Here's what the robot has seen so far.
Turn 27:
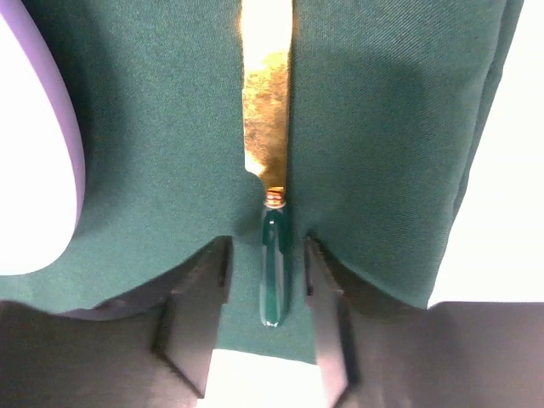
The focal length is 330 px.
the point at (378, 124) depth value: 113mm
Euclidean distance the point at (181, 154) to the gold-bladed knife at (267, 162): 39mm
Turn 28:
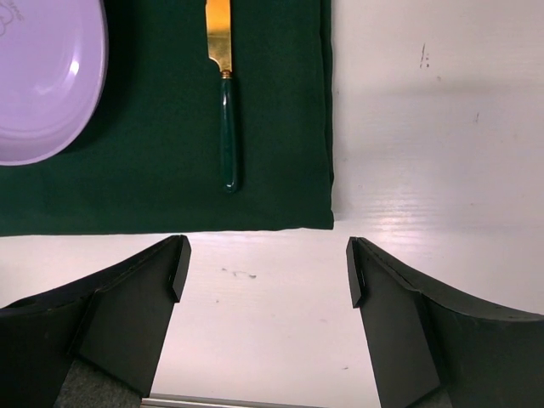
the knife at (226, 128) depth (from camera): 233mm
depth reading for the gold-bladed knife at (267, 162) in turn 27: 128mm
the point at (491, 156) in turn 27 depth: 112mm
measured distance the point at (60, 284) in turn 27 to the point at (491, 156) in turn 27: 256mm
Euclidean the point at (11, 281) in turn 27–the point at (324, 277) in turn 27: 238mm
